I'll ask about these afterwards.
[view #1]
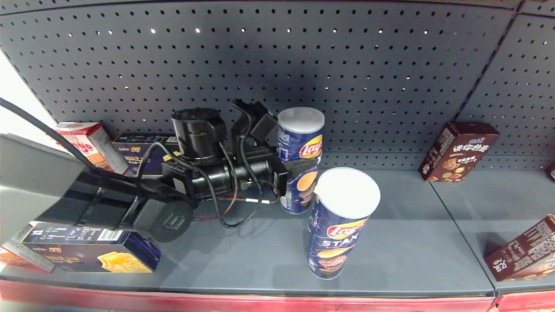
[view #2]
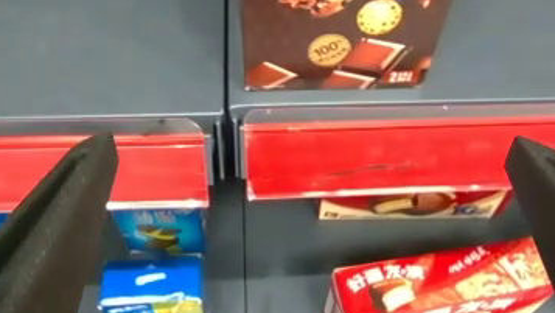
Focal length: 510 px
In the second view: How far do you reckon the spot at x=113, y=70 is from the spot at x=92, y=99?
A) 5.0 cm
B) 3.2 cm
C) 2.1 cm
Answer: C
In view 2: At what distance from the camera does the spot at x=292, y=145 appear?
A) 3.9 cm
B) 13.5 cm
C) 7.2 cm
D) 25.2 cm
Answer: D
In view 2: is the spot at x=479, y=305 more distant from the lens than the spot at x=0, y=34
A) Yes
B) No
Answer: A
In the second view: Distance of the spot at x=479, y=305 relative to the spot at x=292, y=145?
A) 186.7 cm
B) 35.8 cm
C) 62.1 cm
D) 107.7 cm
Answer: B
